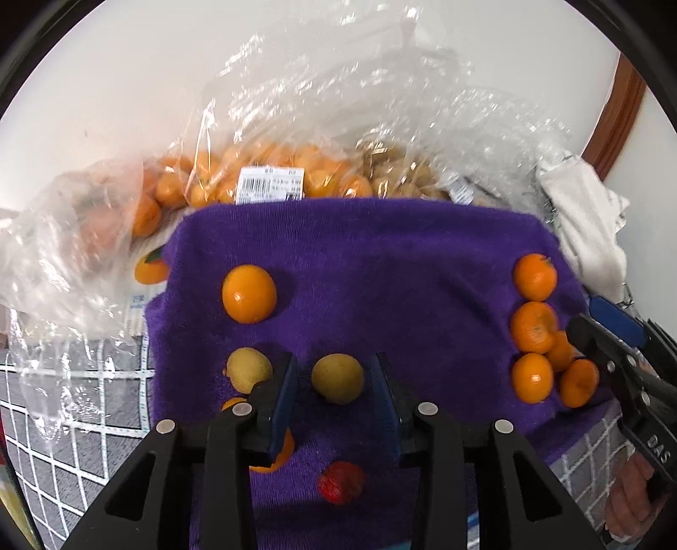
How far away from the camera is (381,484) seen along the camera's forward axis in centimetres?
11.4

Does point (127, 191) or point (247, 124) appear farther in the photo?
point (247, 124)

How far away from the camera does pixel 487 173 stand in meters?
0.228

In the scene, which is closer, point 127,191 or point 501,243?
point 127,191

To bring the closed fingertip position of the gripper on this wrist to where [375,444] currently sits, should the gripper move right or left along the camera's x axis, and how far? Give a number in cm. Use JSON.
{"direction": "right", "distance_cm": 2.3}

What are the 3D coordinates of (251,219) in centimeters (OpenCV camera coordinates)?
(-5.6, -5.0, 16.6)

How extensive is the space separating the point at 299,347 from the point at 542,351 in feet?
0.571

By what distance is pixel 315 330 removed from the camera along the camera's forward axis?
0.160m

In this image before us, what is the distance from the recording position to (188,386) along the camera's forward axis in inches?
4.61

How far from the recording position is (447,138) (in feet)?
0.715

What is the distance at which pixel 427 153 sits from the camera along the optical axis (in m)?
0.215

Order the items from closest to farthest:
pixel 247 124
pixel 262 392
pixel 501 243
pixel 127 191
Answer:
pixel 262 392
pixel 127 191
pixel 247 124
pixel 501 243

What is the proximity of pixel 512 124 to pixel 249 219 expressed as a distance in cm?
31.6

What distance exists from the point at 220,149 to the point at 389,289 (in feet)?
0.619

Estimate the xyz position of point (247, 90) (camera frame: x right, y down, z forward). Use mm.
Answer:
(-76, -178, 167)

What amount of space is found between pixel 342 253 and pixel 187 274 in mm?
109

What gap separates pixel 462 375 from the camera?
5.96 inches

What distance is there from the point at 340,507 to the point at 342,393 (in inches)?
2.69

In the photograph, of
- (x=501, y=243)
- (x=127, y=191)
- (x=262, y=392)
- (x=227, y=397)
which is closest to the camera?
(x=262, y=392)

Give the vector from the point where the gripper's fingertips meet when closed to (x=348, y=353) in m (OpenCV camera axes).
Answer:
(0.009, 0.001, 0.024)

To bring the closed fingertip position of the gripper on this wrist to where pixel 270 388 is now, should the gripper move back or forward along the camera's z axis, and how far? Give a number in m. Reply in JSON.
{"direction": "back", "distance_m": 0.042}

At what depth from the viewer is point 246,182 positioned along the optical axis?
194mm

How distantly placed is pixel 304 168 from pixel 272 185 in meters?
0.030

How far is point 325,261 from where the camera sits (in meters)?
0.186

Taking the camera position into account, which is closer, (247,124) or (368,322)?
(368,322)

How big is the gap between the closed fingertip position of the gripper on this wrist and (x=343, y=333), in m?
0.032

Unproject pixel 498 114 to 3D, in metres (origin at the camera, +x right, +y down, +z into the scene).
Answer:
(0.189, -0.206, 0.200)
